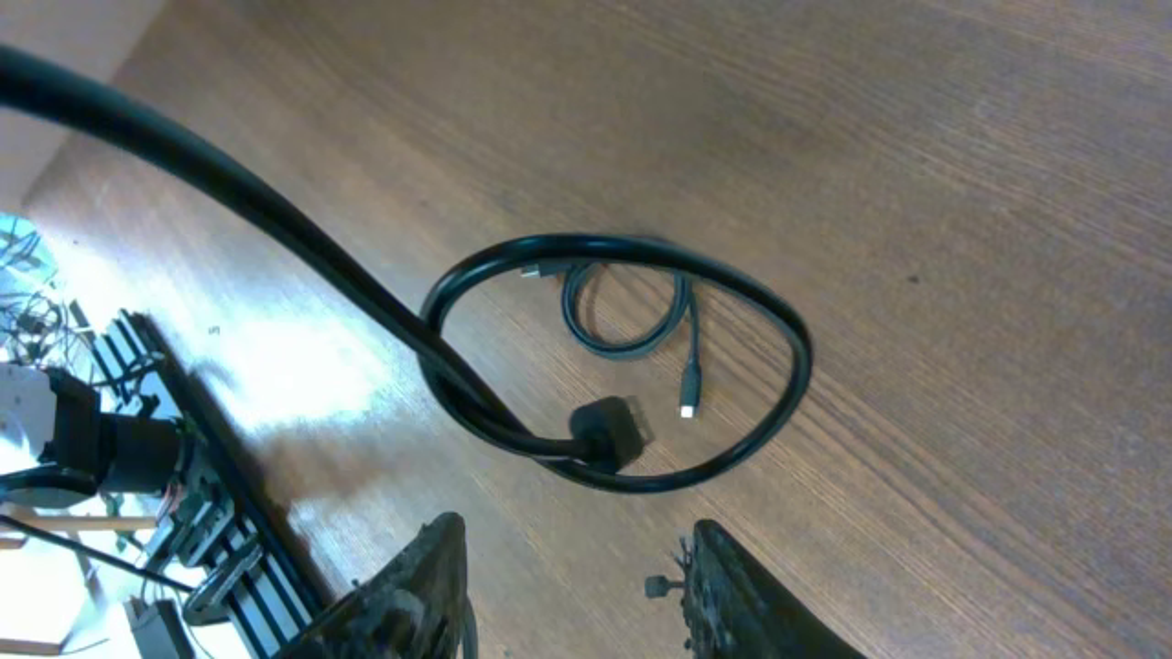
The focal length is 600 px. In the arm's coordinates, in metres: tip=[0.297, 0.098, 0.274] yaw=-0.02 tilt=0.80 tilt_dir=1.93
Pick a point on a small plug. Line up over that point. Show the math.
Small plug: at (689, 383)
Going straight down, the gripper lands at: (754, 523)
Gap right in the image ≈ -0.034 m
Gap up in the image ≈ 0.084 m
Image right, in the arm's axes = (cos(yaw), sin(yaw)) = (cos(-0.02), sin(-0.02)) = (1.000, -0.020)
Image up, in the arm's axes = (-sin(yaw), cos(yaw)) = (0.020, 1.000)
Move = gap right × image right + gap up × image up = -0.034 × (1.000, -0.020) + 0.084 × (0.020, 1.000) = (-0.032, 0.085) m
Goal = tip + move = (0.297, 0.098) + (-0.032, 0.085) = (0.265, 0.183) m
Distance to move = √((-0.032)² + 0.085²) = 0.091 m
Lined up to begin with (within 0.02 m)? 0.091 ≥ 0.02, so no
